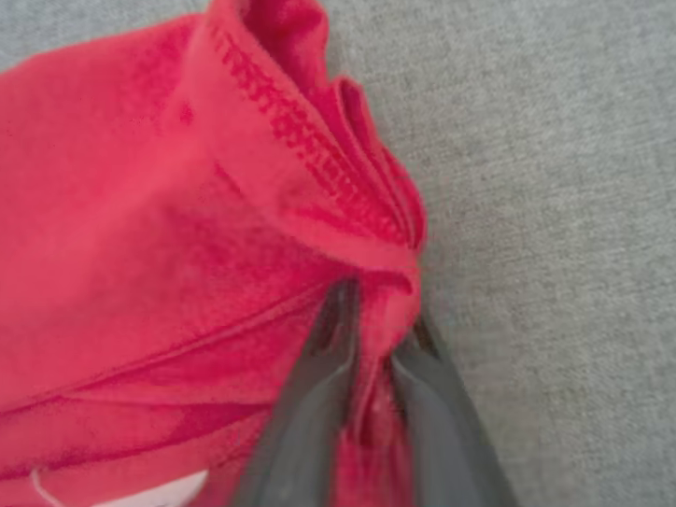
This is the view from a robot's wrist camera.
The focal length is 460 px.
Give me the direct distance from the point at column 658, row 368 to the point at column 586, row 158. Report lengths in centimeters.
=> About 4.5 centimeters apart.
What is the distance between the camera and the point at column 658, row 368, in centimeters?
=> 8.3 centimeters or so.
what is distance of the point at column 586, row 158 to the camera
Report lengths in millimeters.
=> The depth is 91 millimeters.
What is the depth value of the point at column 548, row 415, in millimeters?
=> Approximately 87 millimeters.
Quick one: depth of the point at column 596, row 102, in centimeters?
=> About 9.2 centimeters.
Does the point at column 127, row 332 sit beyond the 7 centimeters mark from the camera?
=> Yes.
